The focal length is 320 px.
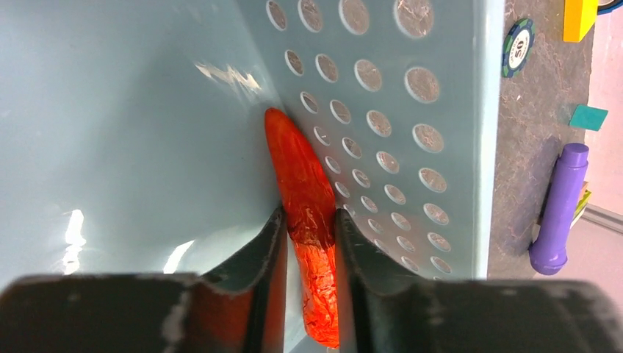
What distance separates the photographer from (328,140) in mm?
119

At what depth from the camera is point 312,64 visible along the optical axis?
0.095 meters

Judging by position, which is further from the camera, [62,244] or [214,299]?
[62,244]

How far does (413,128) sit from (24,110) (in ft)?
0.337

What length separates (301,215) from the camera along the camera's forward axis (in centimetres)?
13.4

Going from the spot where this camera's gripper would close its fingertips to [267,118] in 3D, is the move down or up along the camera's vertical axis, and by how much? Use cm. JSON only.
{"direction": "up", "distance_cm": 4.2}

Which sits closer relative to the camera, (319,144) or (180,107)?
(180,107)

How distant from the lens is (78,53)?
8.4cm

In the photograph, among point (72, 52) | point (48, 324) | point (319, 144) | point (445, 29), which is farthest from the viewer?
point (319, 144)

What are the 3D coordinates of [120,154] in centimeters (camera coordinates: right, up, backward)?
(-6.2, 0.7, -10.0)

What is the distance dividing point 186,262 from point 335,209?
0.217ft

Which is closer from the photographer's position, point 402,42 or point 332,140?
point 402,42

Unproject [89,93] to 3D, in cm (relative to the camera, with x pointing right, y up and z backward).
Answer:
(-6.4, 2.4, -8.9)

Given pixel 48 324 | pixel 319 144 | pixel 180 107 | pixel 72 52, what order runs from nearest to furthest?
pixel 48 324, pixel 72 52, pixel 180 107, pixel 319 144

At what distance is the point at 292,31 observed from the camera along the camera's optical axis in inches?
3.62

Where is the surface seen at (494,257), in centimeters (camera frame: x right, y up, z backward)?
(23.3, -10.5, -41.2)

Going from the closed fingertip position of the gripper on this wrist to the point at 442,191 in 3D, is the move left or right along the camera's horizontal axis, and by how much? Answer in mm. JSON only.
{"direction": "right", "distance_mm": 39}

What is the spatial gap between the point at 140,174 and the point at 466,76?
101mm

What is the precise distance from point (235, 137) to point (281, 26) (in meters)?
0.045

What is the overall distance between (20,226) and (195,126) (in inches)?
2.26

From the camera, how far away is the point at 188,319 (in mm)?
38

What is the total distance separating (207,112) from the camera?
0.366 feet

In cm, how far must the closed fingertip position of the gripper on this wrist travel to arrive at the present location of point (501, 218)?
30.6

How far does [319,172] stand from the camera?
0.433 feet

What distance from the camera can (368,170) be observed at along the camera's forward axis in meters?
0.114

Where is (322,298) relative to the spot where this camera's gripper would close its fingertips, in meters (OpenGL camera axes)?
(0.005, -0.039, -0.002)
